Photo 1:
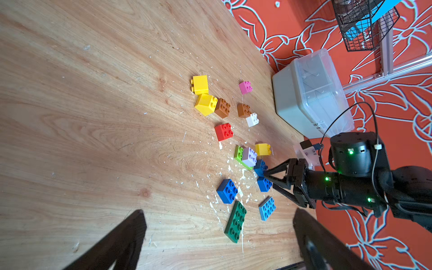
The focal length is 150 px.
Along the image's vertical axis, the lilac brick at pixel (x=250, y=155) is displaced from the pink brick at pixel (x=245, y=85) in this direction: down.
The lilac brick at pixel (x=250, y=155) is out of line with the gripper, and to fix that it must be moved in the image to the left.
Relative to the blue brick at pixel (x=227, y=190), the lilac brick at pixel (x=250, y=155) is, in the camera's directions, 5.8 cm right, 5.3 cm up and 7.2 cm forward.
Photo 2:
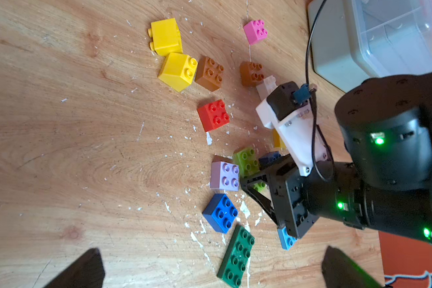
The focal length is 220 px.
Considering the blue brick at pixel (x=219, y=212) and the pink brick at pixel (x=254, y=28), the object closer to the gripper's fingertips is the blue brick.
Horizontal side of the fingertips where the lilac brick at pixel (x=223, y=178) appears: right
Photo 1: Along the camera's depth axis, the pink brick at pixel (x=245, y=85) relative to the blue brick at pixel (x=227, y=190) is farther.
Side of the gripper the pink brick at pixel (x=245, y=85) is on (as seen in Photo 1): right
